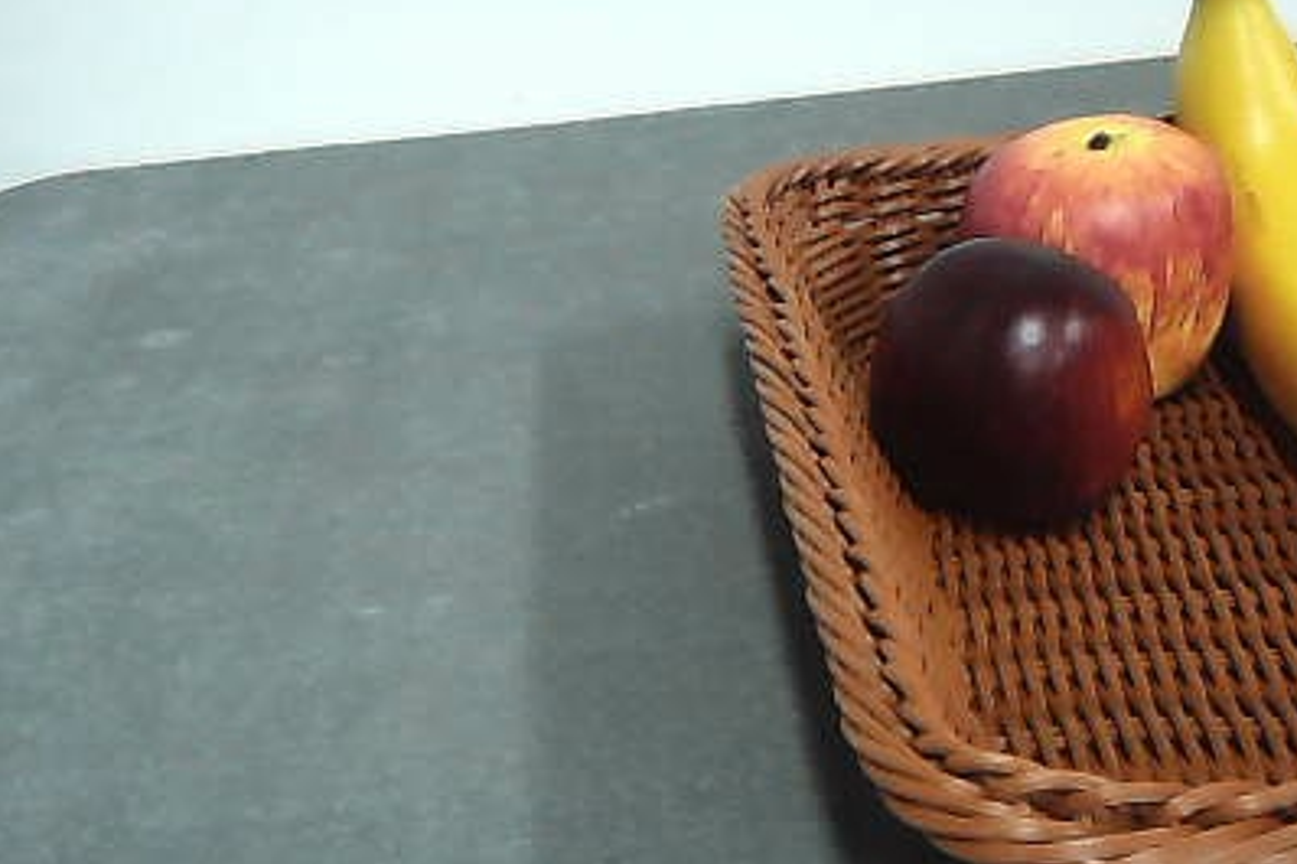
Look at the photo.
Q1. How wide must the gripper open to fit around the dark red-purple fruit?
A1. The dark red-purple fruit: about 0.06 m.

